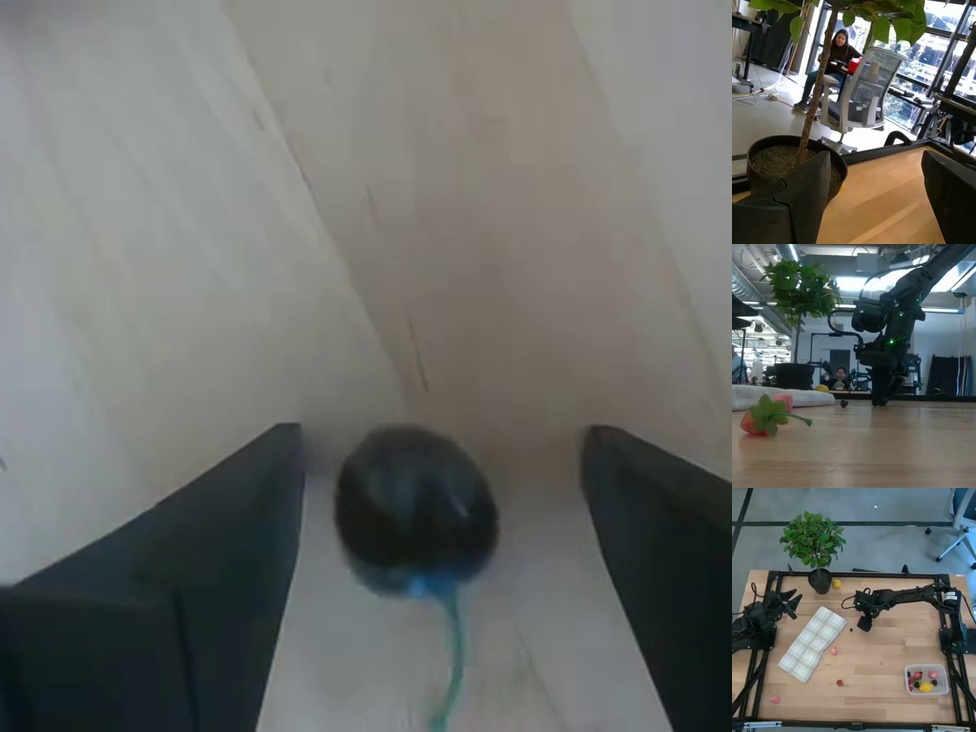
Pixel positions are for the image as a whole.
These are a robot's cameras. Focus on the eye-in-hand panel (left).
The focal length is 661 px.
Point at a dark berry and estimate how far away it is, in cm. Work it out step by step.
Position in the image: (415, 506)
Edge pixels: (383, 594), (498, 537)
Apparent size = √((498 − 383)² + (594 − 537)²) = 128 px
Real size ≈ 2.0 cm
Distance = focal length × real size / apparent size = 661 × 2.0 / 128 = 10.3 cm
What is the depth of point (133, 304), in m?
0.108
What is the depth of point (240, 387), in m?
0.110
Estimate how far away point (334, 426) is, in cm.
11.0
